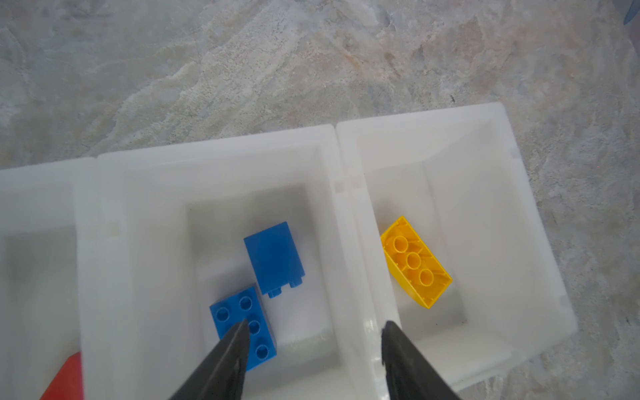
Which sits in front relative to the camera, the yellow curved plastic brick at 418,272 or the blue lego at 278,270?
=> The blue lego.
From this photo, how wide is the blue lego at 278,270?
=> Approximately 3 centimetres.
